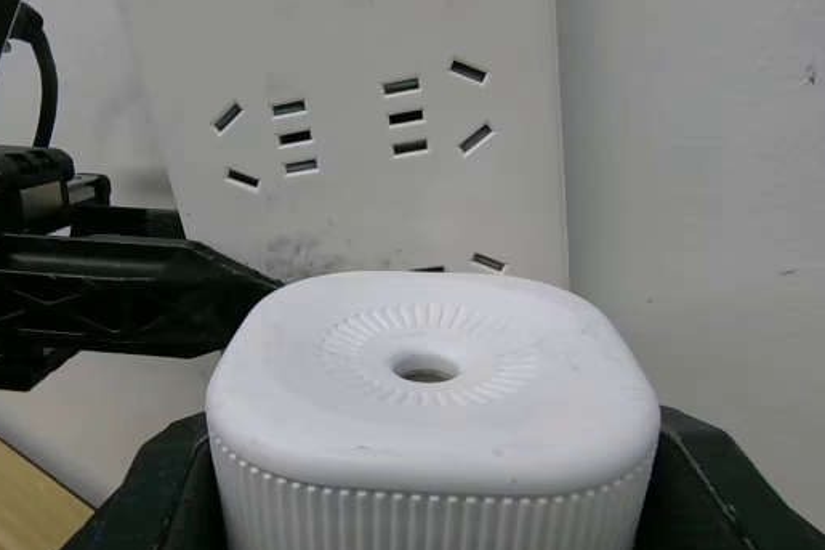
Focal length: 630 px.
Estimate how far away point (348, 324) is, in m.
0.096
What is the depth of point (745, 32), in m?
0.136
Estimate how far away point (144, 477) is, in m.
0.074
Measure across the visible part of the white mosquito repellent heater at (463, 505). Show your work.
Actual size ≈ 5.0 cm
Opposite edges: (221, 505), (643, 505)
Apparent size = 643 − 221 = 422 px
